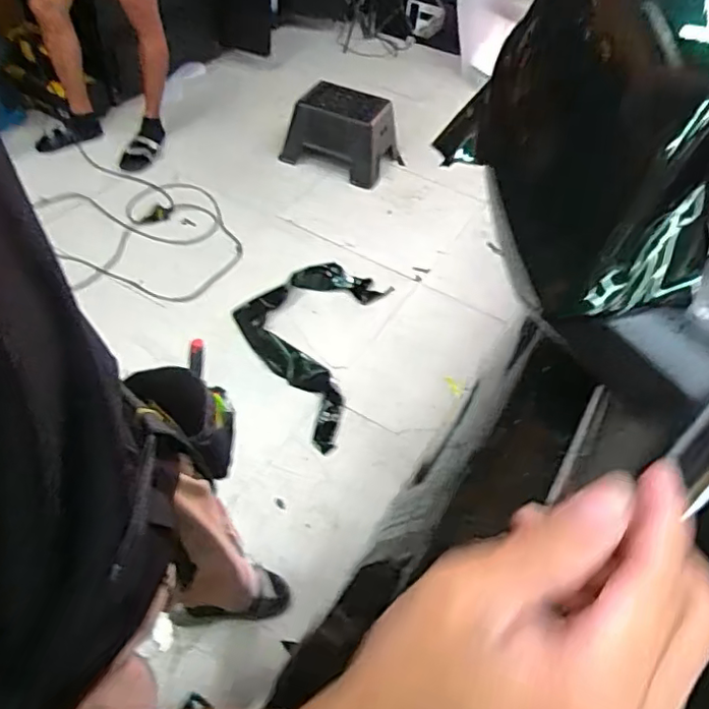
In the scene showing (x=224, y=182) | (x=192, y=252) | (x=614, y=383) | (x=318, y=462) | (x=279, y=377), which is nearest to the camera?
(x=614, y=383)

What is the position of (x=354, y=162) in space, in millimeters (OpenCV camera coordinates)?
(0, -777, 2464)

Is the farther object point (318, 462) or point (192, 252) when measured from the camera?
point (192, 252)

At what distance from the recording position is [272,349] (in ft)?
5.99

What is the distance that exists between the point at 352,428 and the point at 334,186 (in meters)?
1.15

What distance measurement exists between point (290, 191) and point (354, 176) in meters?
0.30

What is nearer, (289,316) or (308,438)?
(308,438)

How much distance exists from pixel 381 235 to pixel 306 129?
605 millimetres

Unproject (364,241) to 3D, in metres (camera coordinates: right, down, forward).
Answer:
(0.036, -0.407, 2.199)

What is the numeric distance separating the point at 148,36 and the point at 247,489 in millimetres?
1670

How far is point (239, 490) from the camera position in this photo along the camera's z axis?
1510 mm

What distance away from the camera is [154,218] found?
2.19 m

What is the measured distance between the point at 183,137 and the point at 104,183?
0.43 m

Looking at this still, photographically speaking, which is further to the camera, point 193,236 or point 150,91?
point 150,91

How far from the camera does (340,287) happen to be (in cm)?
202.5

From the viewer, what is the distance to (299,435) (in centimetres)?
165.2

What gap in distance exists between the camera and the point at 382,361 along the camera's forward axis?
1.84 meters

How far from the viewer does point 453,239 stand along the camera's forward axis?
7.412ft

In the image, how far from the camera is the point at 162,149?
7.810 feet

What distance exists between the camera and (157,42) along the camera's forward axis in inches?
85.19

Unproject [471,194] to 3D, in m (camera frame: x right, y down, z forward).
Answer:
(0.472, -0.645, 2.466)

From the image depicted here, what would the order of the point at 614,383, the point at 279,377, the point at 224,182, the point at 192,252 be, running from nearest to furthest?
1. the point at 614,383
2. the point at 279,377
3. the point at 192,252
4. the point at 224,182

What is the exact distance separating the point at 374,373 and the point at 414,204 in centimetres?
91.2
